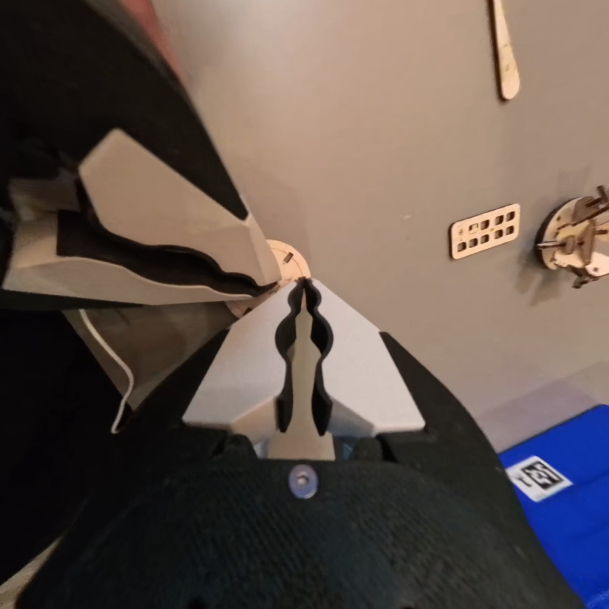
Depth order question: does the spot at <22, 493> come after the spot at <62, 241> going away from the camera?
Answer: yep
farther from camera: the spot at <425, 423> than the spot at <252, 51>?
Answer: nope
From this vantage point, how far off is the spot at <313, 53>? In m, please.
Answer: 0.123 m
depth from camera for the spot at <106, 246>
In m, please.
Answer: 0.078 m
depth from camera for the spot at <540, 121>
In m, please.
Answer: 0.162 m
